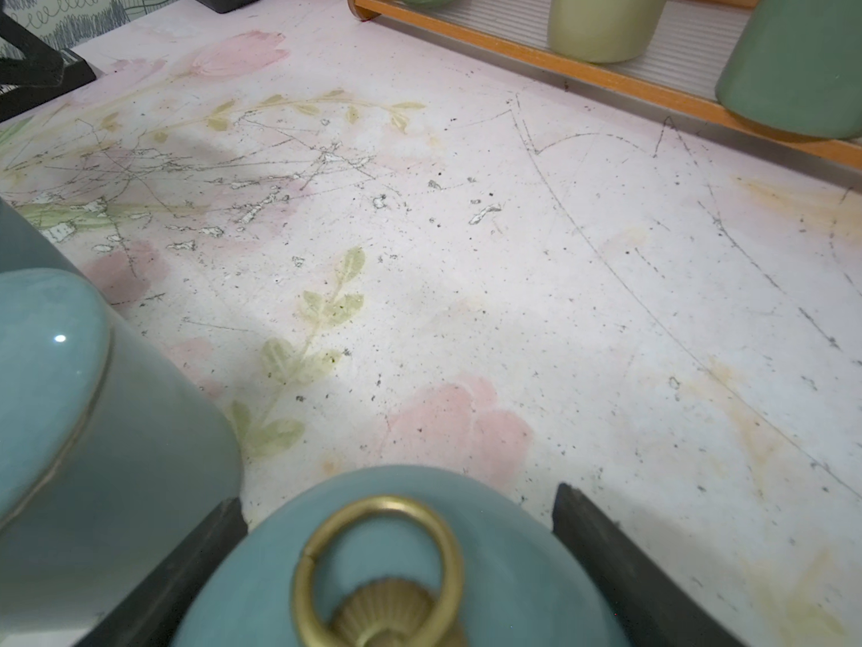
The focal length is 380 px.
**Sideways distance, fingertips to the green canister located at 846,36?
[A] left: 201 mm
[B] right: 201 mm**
[B]

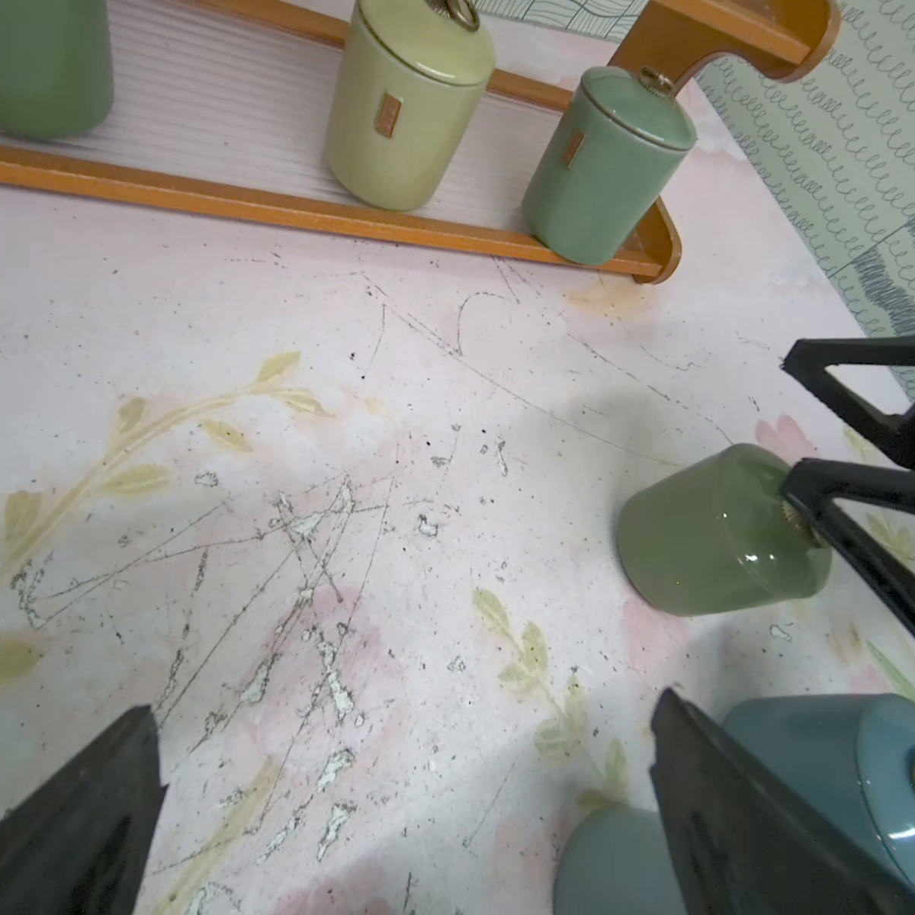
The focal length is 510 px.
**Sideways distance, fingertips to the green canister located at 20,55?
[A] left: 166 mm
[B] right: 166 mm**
[A]

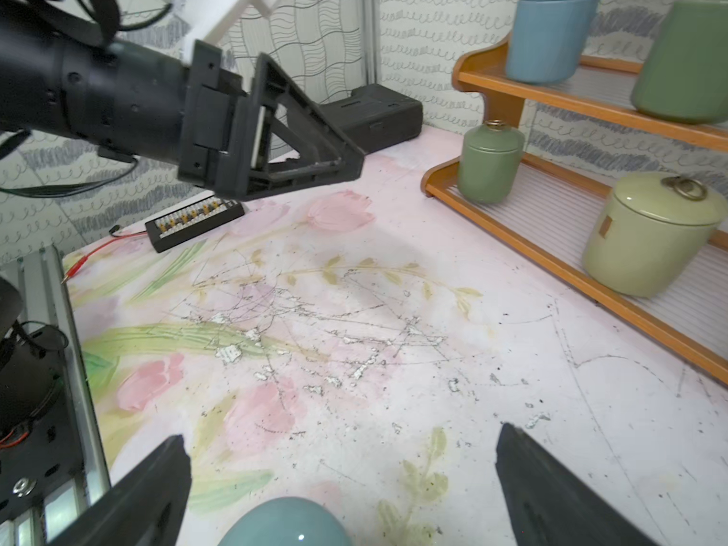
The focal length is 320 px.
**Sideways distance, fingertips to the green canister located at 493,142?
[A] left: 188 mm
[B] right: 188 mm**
[B]

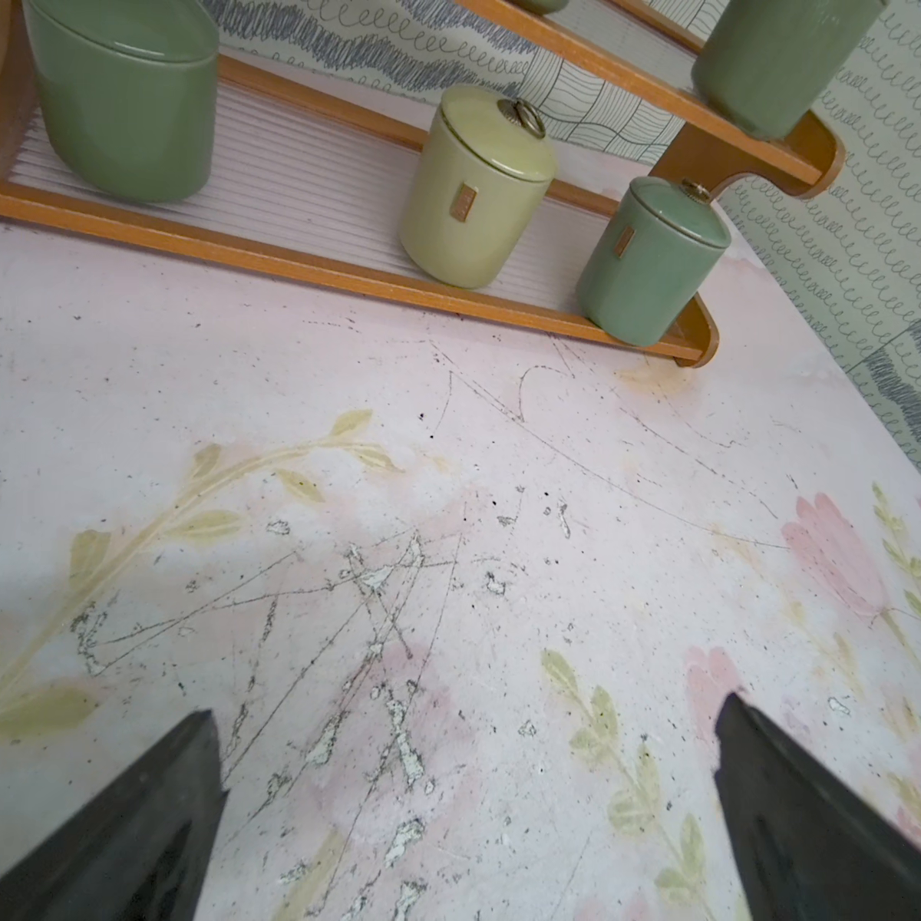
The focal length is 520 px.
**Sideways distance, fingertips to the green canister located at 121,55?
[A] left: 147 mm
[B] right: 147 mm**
[A]

